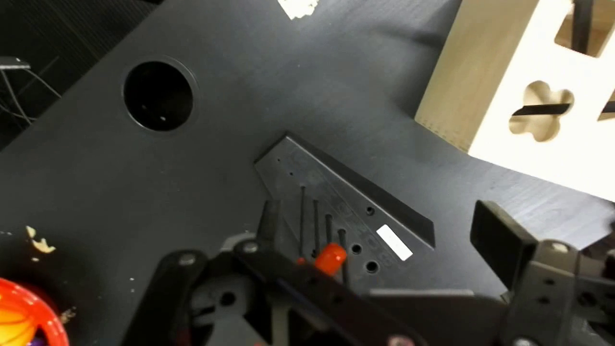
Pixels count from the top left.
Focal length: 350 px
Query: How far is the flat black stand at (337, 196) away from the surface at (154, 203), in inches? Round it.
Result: 8in
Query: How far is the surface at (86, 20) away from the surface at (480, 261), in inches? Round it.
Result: 47in
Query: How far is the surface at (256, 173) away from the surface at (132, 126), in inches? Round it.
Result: 6in
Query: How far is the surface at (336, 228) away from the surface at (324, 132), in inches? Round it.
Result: 4in
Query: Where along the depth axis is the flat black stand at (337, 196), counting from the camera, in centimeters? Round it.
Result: It's 37cm away.
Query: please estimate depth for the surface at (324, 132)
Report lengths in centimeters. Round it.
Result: About 37cm.
